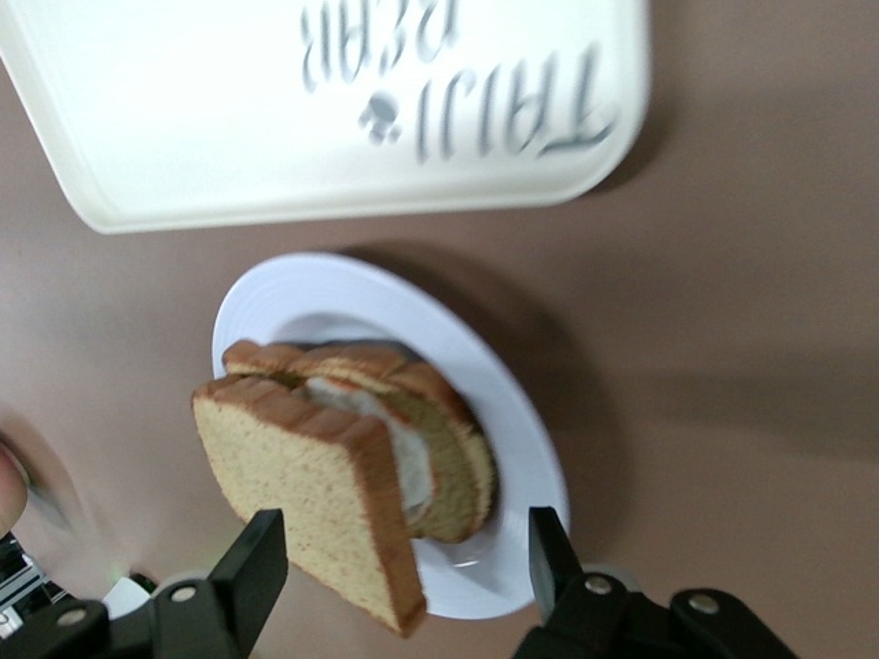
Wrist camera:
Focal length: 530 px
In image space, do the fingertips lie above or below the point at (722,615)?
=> Above.
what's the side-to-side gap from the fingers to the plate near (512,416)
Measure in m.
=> 0.040 m to the right.
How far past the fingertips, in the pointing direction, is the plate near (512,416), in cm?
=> 5.4 cm.
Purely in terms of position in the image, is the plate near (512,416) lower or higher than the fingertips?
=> Higher.
